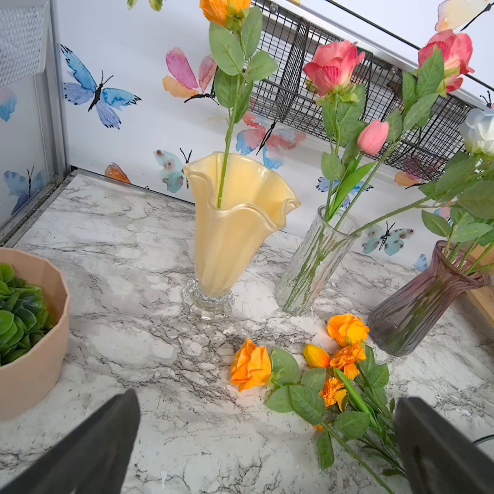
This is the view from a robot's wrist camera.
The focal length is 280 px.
**Question:** In the camera's view, should the gripper head left or right to get from the pink rose @ (337,59) to the yellow ruffled vase?
**Answer:** left

**Question:** If the photo were a map with north at the top, would the yellow ruffled vase be north of the pink rose @ (337,59)?
**Answer:** no

**Question:** Is a rightward move in the image the correct choice for getting from the orange rose @ (252,367) to the pink rose @ (337,59)?
**Answer:** yes

**Question:** If the picture were flipped upside down, would the orange rose @ (252,367) be below the yellow ruffled vase?
**Answer:** no

